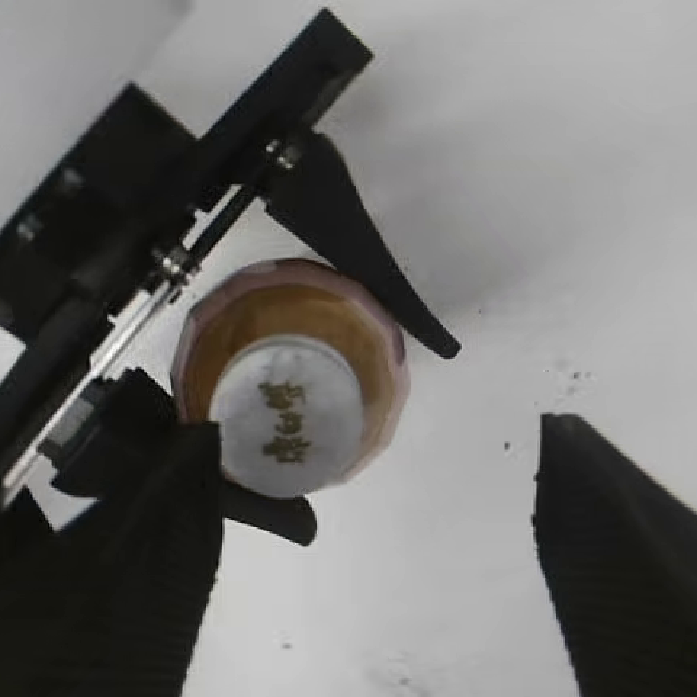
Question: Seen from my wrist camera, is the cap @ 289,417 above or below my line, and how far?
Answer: Up 0.7 cm

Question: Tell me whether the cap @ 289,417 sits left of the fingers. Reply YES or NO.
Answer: YES

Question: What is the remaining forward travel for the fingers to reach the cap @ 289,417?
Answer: 0.6 cm

